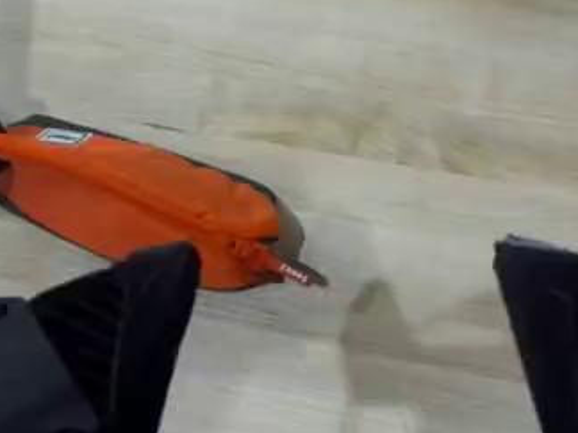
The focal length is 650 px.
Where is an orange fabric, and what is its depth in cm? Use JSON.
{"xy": [115, 193], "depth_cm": 41.3}
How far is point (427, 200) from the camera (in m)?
0.47
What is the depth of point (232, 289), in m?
0.45
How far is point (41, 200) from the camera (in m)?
0.44
